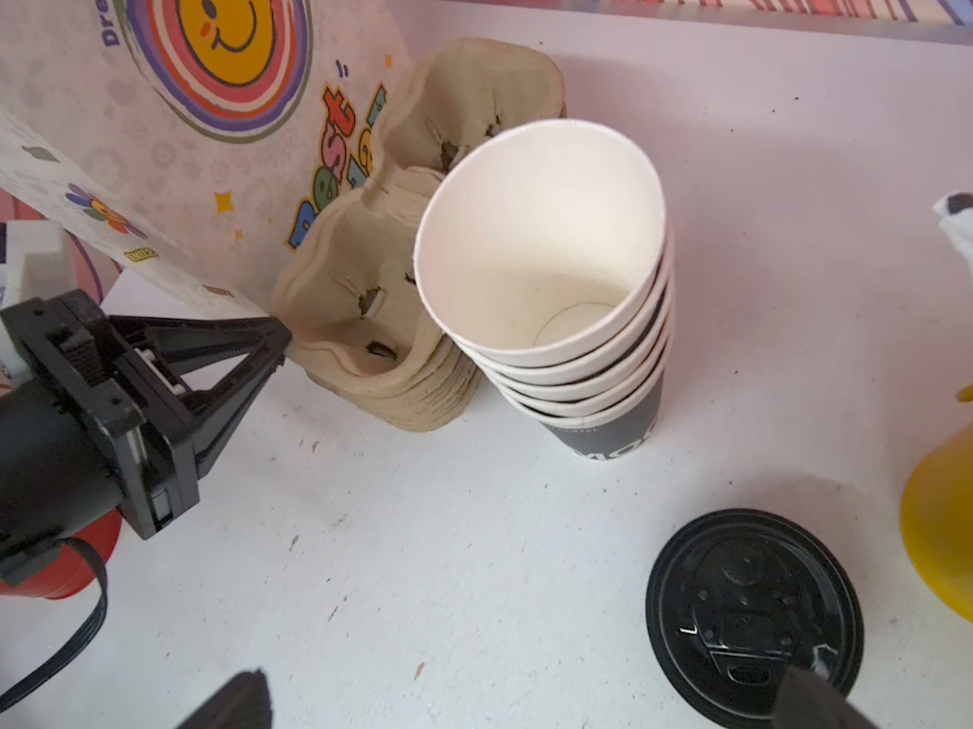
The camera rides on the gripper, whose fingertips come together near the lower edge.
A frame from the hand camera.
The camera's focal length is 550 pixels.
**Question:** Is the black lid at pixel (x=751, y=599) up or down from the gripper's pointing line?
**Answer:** down

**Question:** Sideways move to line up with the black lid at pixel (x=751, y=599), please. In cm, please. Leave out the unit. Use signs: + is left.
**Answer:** -11.0

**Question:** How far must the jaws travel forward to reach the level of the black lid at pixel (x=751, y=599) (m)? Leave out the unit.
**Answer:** 0.134

